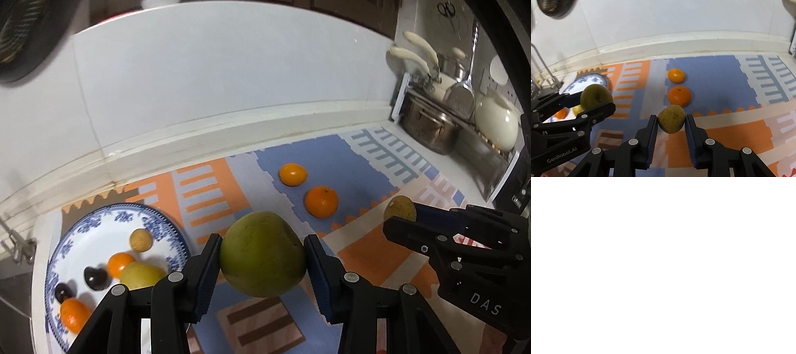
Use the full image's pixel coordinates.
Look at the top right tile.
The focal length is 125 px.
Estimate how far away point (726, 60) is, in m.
0.31
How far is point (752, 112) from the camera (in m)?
0.20
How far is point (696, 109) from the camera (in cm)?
22.1
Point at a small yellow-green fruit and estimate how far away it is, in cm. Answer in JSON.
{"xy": [672, 121], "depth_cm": 11.0}
